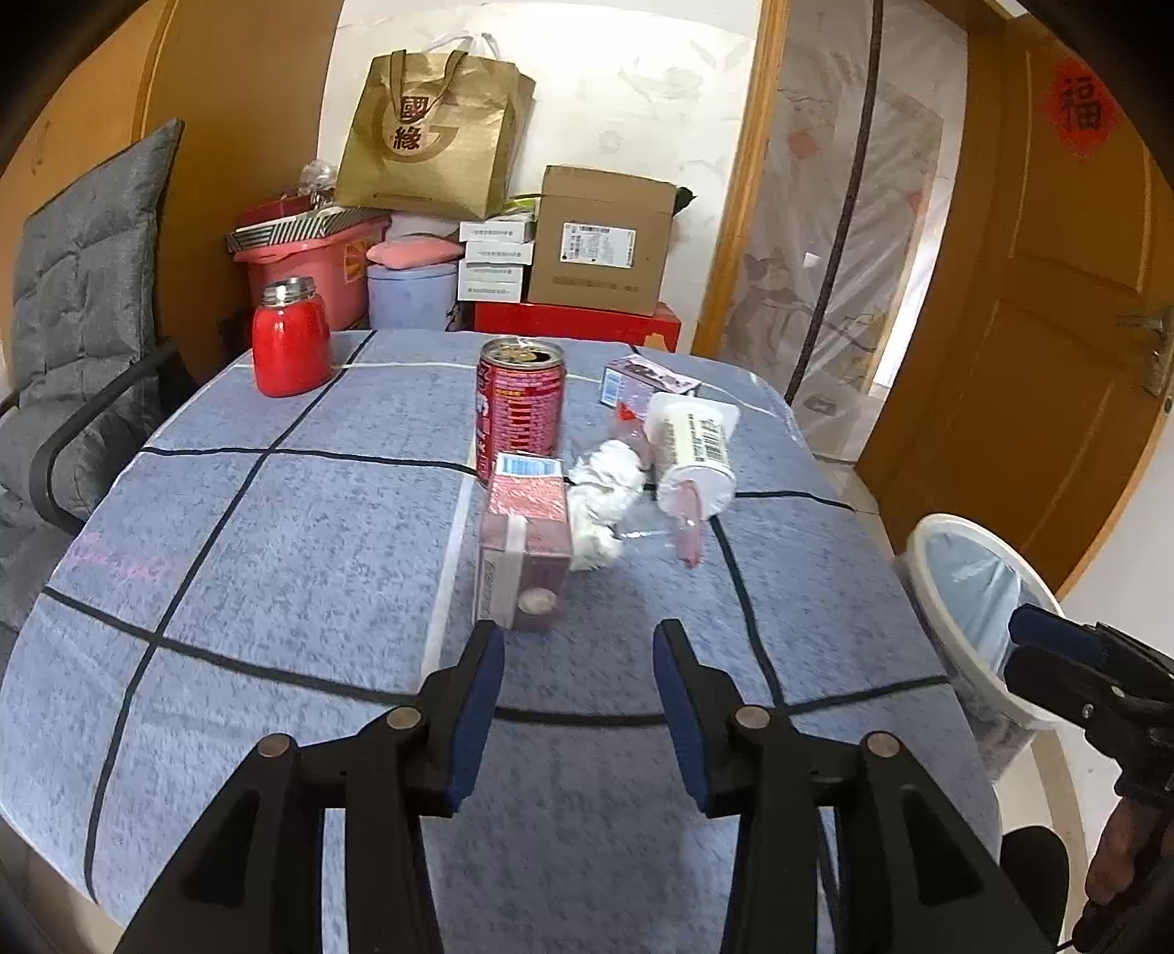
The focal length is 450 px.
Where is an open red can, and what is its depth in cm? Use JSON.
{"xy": [522, 411], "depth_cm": 23.6}
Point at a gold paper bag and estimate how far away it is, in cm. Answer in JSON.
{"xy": [434, 139], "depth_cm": 50.7}
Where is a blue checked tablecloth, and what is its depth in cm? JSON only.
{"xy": [294, 550], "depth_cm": 20.9}
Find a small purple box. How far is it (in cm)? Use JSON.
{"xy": [646, 378], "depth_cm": 35.1}
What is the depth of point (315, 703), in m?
0.15
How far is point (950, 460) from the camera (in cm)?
91.3
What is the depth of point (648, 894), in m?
0.11
